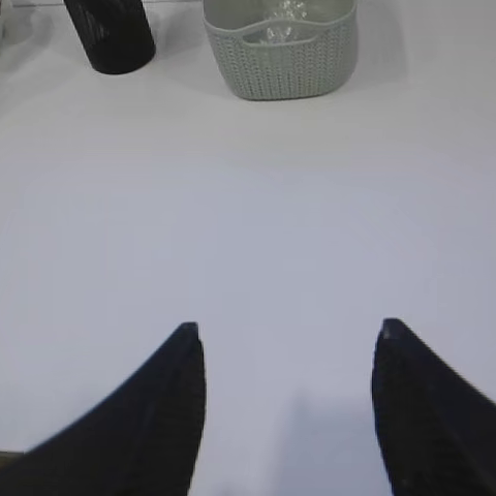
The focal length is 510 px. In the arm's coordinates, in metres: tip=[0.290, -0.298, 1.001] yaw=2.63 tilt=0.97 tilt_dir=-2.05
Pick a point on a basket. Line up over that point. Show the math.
Basket: pixel (280, 53)
Spot straight below the gripper: (298, 462)
Error right in the image ≈ -0.007 m
Error up in the image ≈ 0.351 m
Image right, in the arm's axes = (cos(yaw), sin(yaw)) = (cos(2.63), sin(2.63)) = (-0.872, 0.490)
Image up, in the arm's axes = (-sin(yaw), cos(yaw)) = (-0.490, -0.872)
Move = error right × image right + error up × image up = -0.007 × (-0.872, 0.490) + 0.351 × (-0.490, -0.872) = (-0.166, -0.310) m
New position = tip + move = (0.290, -0.298) + (-0.166, -0.310) = (0.124, -0.608) m
Length of the move = √((-0.166)² + (-0.310)²) = 0.352 m
Lined up before moving (within 0.02 m)? 0.352 ≥ 0.02, so no
